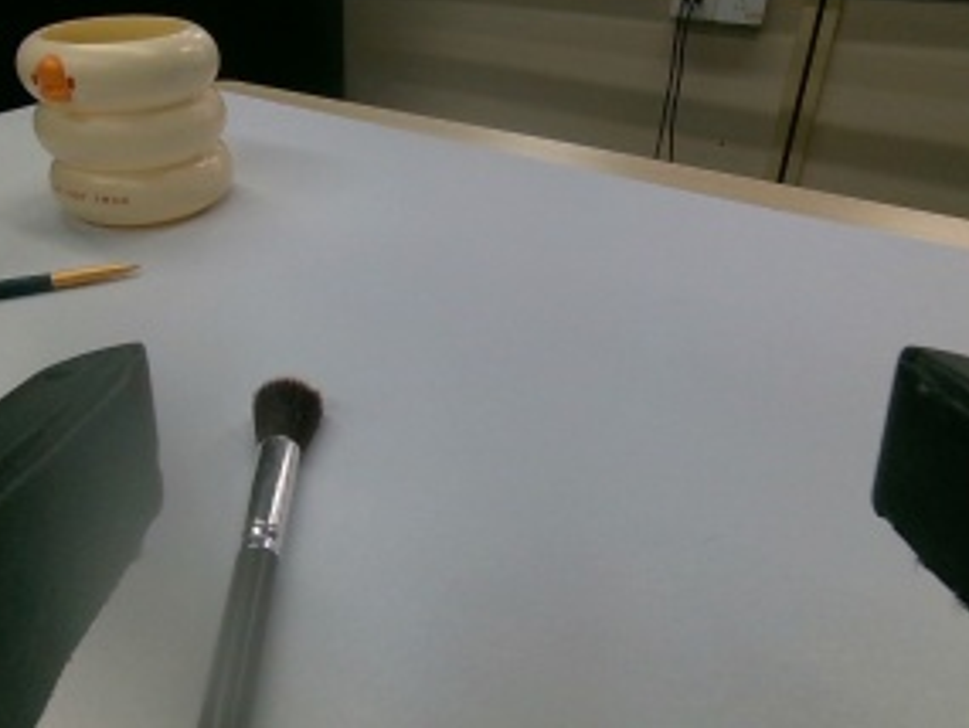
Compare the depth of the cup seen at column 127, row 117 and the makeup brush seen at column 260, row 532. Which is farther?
The cup.
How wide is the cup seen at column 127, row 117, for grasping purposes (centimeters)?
~9.6 centimeters.
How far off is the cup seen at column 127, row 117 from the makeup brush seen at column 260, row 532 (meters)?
~0.258 meters.
